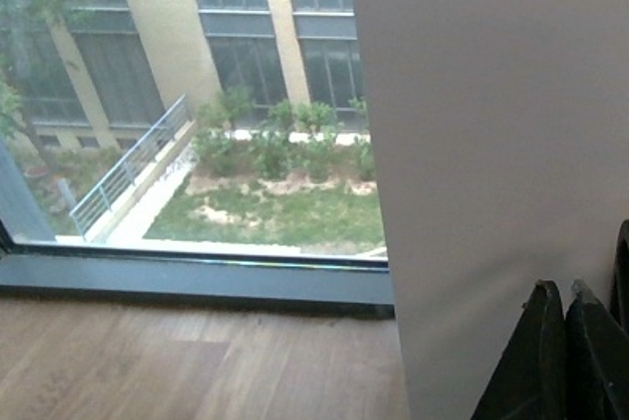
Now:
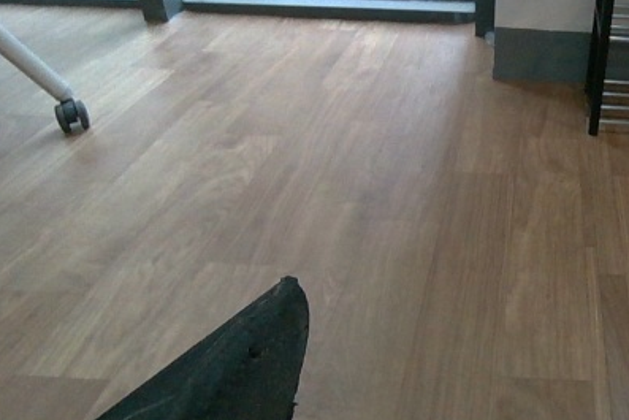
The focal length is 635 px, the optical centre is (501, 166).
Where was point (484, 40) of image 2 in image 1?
hidden
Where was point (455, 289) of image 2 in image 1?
hidden
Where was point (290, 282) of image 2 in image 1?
on the gripper
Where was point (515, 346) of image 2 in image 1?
out of view
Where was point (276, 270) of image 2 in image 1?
hidden
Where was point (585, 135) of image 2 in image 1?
hidden
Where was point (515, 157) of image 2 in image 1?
hidden
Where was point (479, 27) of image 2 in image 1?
hidden
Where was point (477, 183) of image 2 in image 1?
hidden
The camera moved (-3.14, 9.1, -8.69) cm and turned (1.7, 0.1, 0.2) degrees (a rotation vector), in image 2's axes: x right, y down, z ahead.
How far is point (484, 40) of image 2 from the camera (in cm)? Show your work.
Match in image 1: hidden, so can't triangulate
Depth by eye ≈ 158.9 cm
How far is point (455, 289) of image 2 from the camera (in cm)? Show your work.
Match in image 1: hidden, so can't triangulate
Depth by eye ≈ 82.1 cm
